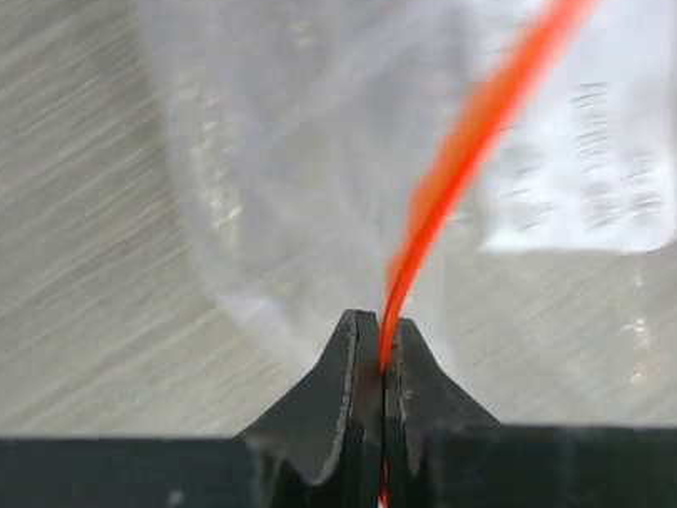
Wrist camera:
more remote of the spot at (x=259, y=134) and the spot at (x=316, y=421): The spot at (x=259, y=134)
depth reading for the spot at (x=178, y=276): 342 millimeters
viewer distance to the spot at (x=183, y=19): 321 millimeters
